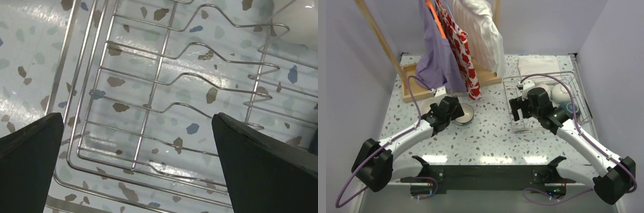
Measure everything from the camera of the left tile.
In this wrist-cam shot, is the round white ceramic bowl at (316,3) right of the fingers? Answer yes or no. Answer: Yes
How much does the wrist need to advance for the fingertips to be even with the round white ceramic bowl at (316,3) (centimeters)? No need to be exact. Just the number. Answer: 13
